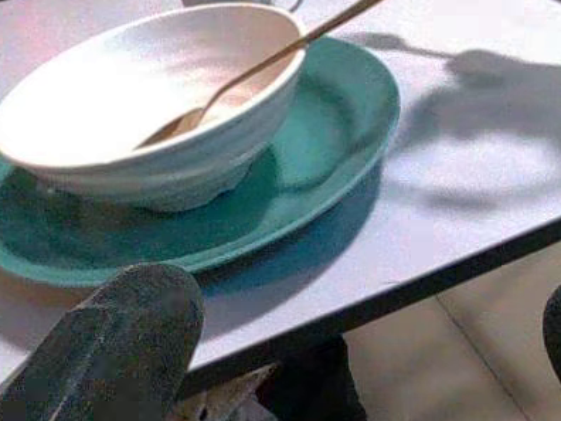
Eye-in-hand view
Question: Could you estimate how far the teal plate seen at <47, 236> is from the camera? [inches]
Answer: 10.4 in

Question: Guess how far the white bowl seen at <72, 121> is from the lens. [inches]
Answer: 11.7 in

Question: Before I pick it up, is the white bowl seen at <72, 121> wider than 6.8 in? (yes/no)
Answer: No

